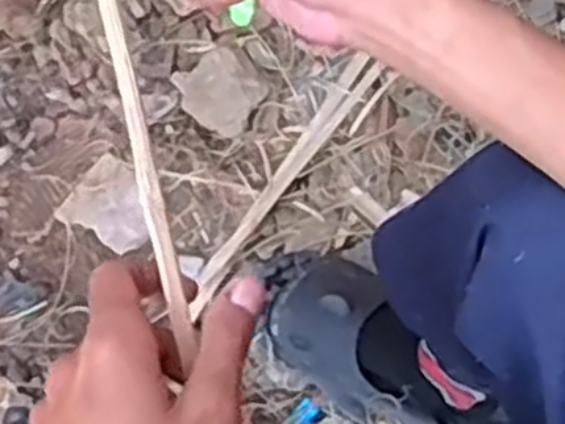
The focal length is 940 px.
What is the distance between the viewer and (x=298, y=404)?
3.414ft

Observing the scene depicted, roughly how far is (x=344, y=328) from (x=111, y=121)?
406 mm

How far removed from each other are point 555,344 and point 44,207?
2.531 feet

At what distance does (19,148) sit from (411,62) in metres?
0.815

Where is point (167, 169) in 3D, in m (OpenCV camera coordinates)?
(-0.132, -0.052, 1.128)

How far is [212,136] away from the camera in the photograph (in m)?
1.149

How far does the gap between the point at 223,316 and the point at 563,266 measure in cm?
18.7

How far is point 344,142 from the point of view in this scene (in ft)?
3.599

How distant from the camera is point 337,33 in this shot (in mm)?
448

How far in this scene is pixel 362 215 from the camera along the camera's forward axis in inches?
41.98

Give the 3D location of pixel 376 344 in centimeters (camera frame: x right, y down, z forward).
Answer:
(9.6, 13.2, 95.4)

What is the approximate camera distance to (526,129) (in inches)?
17.28

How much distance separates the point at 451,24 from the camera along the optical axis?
0.424 meters

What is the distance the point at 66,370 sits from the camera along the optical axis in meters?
0.393

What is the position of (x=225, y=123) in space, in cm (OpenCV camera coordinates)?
(-6.5, -10.8, 113.2)

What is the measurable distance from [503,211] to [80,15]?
32.86 inches

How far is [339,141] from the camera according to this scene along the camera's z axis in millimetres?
1098
